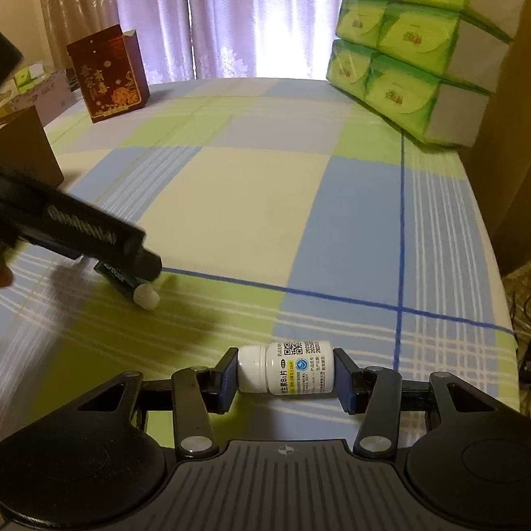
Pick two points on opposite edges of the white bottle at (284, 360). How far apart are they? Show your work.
Physical size ≈ 2.2 cm
Opposite edges: (284, 342), (286, 394)
Apparent size = sqrt((286 - 284)^2 + (394 - 342)^2) = 52 px
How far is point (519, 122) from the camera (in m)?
0.374
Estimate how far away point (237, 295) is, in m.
0.187
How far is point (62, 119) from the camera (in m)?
0.453
